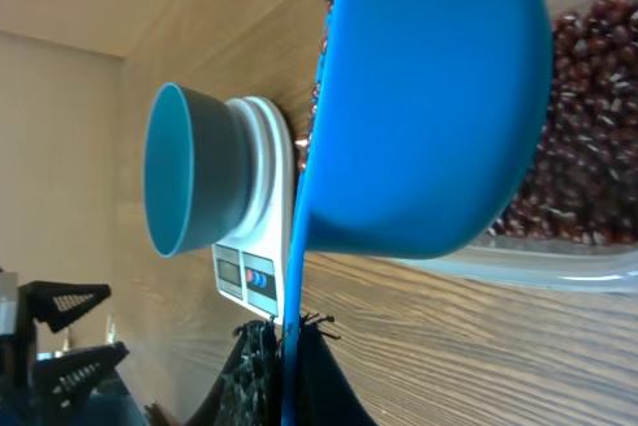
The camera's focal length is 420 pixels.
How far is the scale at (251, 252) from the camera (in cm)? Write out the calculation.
Real size: about 21.4 cm
Edge pixels: (246, 306), (265, 100)
Size in pixels = sqrt((265 - 246)^2 + (306 - 100)^2) = 207 px
Depth = focal length * real size / size in pixels = 420 * 21.4 / 207 = 43.4 cm
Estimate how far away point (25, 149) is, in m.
1.03
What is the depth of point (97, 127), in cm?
112.8
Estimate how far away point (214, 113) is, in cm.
36.5
